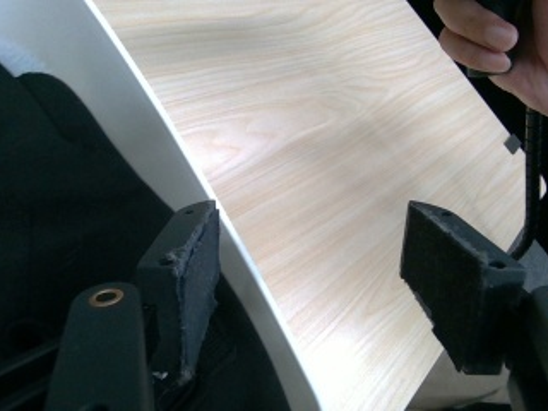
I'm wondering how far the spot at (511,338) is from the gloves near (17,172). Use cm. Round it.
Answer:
Approx. 15 centimetres
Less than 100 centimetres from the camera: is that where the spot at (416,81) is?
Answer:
Yep
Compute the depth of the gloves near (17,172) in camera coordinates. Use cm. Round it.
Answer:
Approx. 13 centimetres
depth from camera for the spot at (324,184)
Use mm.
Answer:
Approx. 333 millimetres
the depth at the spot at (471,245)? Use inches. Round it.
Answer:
Approx. 3 inches
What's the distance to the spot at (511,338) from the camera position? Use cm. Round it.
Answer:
Approx. 7 centimetres
